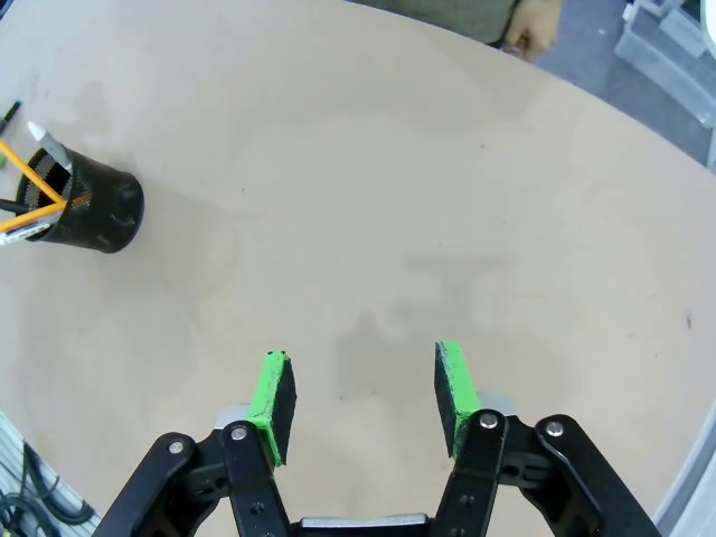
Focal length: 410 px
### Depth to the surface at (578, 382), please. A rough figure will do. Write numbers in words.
two hundred eighty-two millimetres

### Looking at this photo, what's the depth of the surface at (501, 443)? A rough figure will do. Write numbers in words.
eighty-nine millimetres

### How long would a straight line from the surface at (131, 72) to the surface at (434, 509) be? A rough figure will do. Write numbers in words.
five hundred nineteen millimetres

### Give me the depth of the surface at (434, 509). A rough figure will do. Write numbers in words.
two hundred ninety-one millimetres

